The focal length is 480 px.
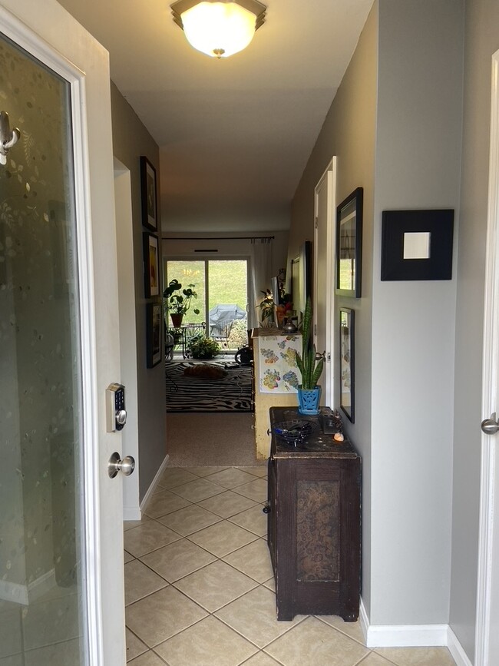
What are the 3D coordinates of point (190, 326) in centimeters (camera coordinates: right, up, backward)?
(-117, 12, -959)

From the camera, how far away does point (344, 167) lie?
2393mm

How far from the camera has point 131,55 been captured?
2148mm

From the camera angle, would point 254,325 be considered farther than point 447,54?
Yes

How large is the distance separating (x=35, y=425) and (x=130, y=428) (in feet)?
5.66

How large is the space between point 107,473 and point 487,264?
128 centimetres

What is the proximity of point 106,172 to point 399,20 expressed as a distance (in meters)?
1.21

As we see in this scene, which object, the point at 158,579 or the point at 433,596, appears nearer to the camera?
the point at 433,596

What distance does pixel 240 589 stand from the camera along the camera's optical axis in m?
2.22

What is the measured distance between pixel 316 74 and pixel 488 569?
2.22 m

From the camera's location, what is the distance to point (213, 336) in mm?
9664

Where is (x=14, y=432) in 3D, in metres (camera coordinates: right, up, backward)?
(-0.51, -0.22, -1.05)

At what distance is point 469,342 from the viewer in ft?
5.45

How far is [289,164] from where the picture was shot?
4.11 meters

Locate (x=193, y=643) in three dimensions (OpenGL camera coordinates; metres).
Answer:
(-0.22, -1.20, -1.87)

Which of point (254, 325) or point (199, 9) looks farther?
point (254, 325)

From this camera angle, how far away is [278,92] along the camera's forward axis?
2584 millimetres

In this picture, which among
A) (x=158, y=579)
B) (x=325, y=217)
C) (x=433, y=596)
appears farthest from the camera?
(x=325, y=217)

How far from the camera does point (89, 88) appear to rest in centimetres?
122

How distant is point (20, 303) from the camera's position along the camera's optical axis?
3.49 ft

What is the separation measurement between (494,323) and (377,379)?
47cm

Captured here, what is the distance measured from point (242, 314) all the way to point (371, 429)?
7.76 metres

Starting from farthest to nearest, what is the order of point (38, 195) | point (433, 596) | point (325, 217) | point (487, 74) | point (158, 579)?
1. point (325, 217)
2. point (158, 579)
3. point (433, 596)
4. point (487, 74)
5. point (38, 195)
